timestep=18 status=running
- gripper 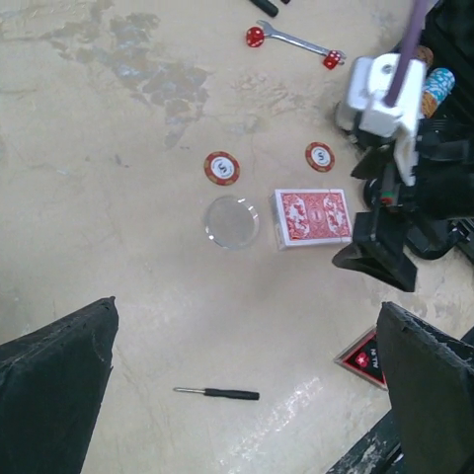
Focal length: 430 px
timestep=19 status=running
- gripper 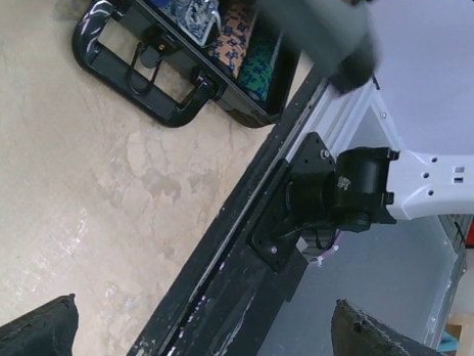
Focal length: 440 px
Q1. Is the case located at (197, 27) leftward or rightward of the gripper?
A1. left

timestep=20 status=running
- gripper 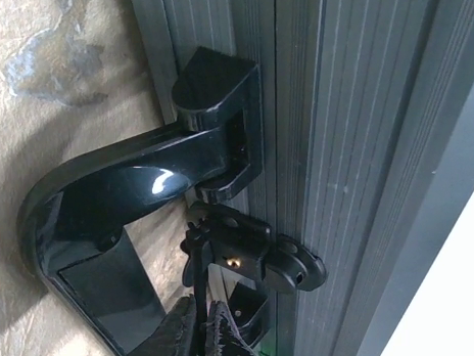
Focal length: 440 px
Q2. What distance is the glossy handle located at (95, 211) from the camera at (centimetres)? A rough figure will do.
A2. 11 cm

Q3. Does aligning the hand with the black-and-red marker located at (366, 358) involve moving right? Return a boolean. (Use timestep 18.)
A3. true

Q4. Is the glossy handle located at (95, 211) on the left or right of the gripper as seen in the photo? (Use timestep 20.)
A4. left

